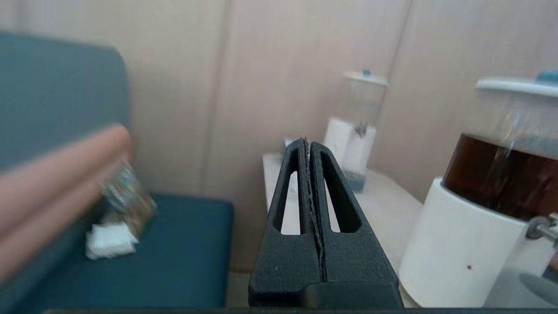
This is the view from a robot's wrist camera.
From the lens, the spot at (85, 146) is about 0.9 meters away.
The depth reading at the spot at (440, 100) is 1.6 meters.
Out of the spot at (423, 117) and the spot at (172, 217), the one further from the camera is the spot at (423, 117).
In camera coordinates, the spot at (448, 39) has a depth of 1.5 meters.
